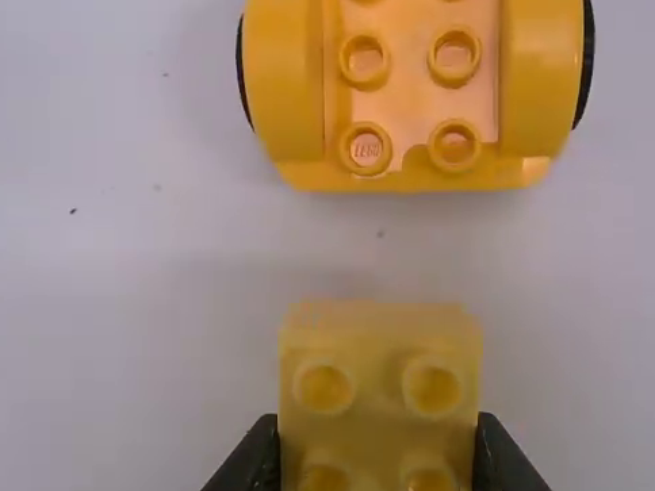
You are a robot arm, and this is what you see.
I need to know if the yellow block at 379,391 is closer than 6 centimetres to the camera. Answer: no
Range to pixel 56,177? Round it. Answer: 13 centimetres
What distance separates pixel 449,351 from the camera? Round it. Answer: 8 centimetres
Taking depth into account, what's the distance between the yellow block at 379,391 and pixel 541,104? Round it. Answer: 5 centimetres
Compute the depth of pixel 230,94 in camera coordinates. Round it. Answer: 12 centimetres
Pixel 541,104 is how far from the camera? Round it. Answer: 9 centimetres
